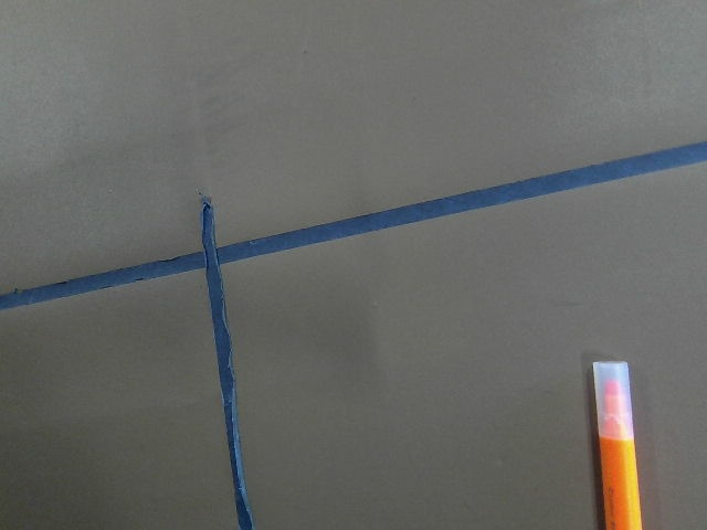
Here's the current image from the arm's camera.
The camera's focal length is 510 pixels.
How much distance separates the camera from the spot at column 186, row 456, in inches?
11.8
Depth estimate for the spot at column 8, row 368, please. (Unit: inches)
13.0
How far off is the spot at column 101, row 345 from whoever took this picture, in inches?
12.5
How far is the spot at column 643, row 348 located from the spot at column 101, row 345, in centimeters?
30.8
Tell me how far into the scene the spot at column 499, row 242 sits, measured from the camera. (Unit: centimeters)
27.7
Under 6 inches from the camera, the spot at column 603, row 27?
no
